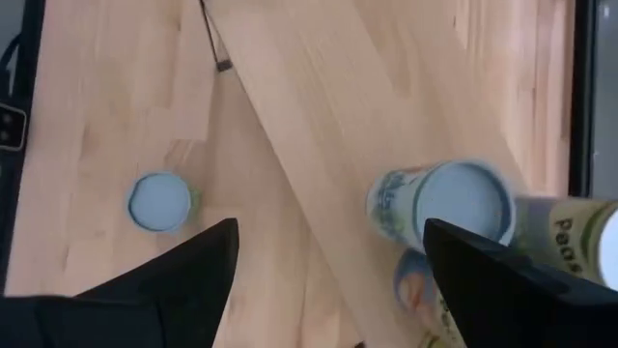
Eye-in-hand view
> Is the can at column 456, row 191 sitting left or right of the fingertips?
I'm going with right.
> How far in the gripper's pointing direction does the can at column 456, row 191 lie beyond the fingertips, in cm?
About 7.9 centimeters.
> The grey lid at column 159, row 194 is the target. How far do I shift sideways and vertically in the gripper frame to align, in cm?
The in-plane displacement from the gripper axis to the grey lid at column 159, row 194 amounts to 16.3 centimeters to the left and 7.6 centimeters down.
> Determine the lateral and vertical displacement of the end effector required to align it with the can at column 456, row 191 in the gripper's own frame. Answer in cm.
Aligning the claw with the can at column 456, row 191 in the end effector's frame takes 8.0 centimeters to the right and 2.0 centimeters down.
